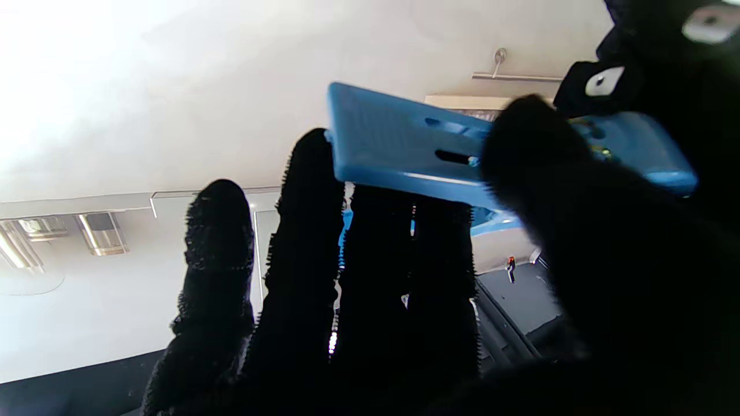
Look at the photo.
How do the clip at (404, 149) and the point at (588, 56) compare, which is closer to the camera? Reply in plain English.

The clip at (404, 149), it seems.

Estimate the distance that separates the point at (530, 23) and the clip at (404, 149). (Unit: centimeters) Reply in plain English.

Approximately 75.2 cm.

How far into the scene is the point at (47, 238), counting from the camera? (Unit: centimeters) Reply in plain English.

About 56.3 cm.

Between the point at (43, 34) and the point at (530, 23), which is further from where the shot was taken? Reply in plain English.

I think the point at (530, 23).

